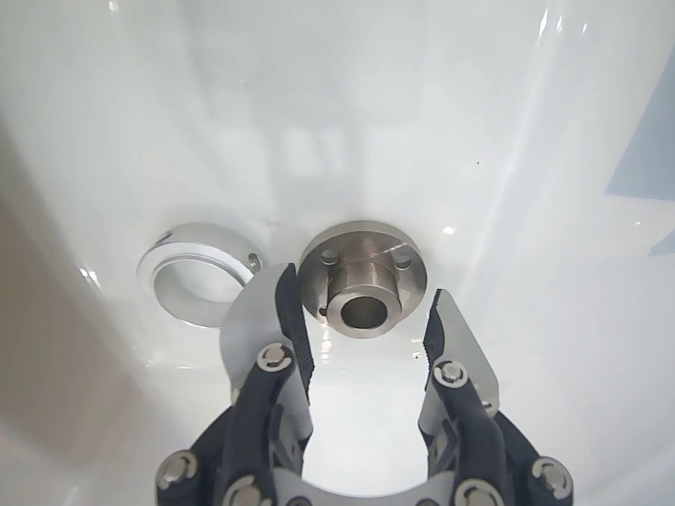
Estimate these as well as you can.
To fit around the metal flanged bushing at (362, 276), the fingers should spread 5.2 cm.
